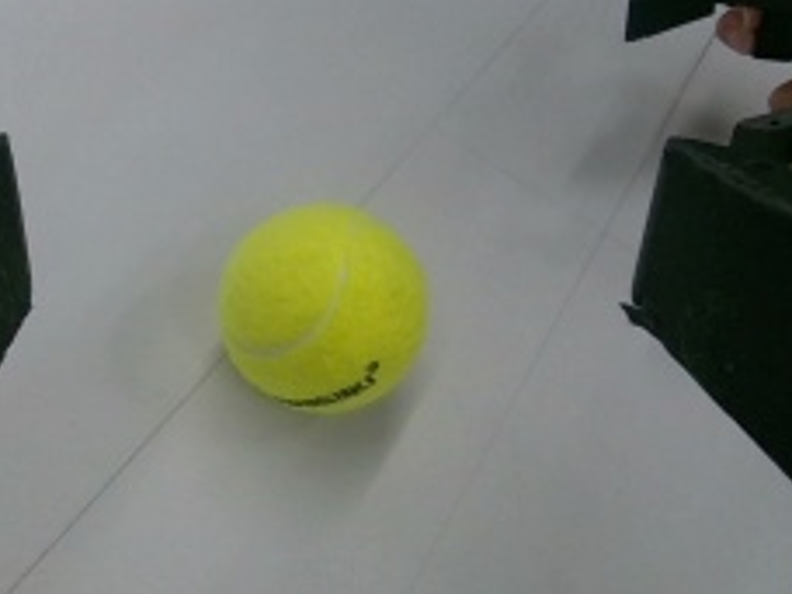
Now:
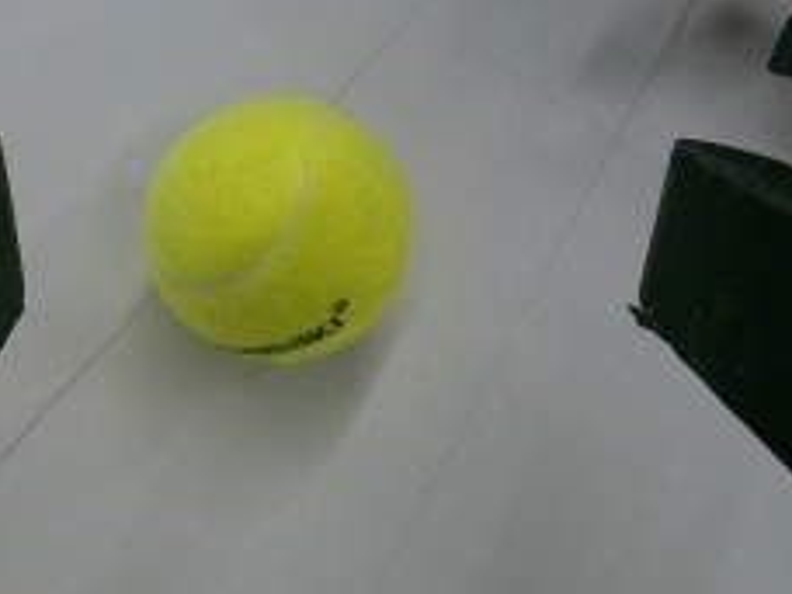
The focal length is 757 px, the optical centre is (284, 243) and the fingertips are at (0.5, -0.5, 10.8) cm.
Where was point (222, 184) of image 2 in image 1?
[282, 272]
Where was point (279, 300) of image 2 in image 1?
[326, 361]
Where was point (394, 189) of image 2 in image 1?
[415, 276]
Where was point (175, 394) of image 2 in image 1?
[239, 442]
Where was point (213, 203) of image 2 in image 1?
[275, 286]
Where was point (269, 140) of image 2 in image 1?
[316, 238]
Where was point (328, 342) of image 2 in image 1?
[363, 396]
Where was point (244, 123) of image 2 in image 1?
[298, 226]
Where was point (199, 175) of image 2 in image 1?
[264, 266]
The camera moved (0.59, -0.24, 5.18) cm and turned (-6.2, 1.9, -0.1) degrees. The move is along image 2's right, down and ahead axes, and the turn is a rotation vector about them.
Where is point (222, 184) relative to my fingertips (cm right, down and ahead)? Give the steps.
In image 1: (282, 272)
Lens distortion: small
Without the rotation = (282, 272) rotated by (6.2, -1.9, 0.1) degrees = (257, 190)
Parallax in x = 257 - 222 = 35 px
Pixels from centre = 257 - 284 = -27 px
Depth = (focal length × move right - pixels from centre × move ahead) / parallax = (757 × 0.59 - (-27) × 5.18) / 35 = (446.63 - (-139.86)) / 35 = 586.49 / 35 = 16.8 cm
Right of the camera = (x - centre x) × depth / focal length = (222 - 284) × 16.8 / 757 = -1.4 cm
Down from the camera = (y - centre y) × depth / focal length = (184 - 243) × 16.8 / 757 = -1.3 cm
From the fingertips = (right, down, depth) - fingertips = (-1.4, -1.3, 16.8) - (0.5, -0.5, 10.8) = (-1.9, -0.8, 6.0) cm
Between the fingers? no
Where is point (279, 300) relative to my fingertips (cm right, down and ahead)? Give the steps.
In image 1: (326, 361)
Lens distortion: small
Without the rotation = (326, 361) rotated by (6.2, -1.9, 0.1) degrees = (300, 278)
Parallax in y = 278 - 300 = -22 px
Pixels from centre = 278 - 243 = 35 px
Depth = (focal length × move down - pixels from centre × move ahead) / parallax = (757 × (-0.24) - 35 × 5.18) / (-22) = (-181.68 - 181.3) / (-22) = -362.98 / (-22) = 16.5 cm
Right of the camera = (x - centre x) × depth / focal length = (279 - 284) × 16.5 / 757 = -0.1 cm
Down from the camera = (y - centre y) × depth / focal length = (300 - 243) × 16.5 / 757 = 1.2 cm
From the fingertips = (right, down, depth) - fingertips = (-0.1, 1.2, 16.5) - (0.5, -0.5, 10.8) = (-0.6, 1.7, 5.7) cm
Between the fingers? no
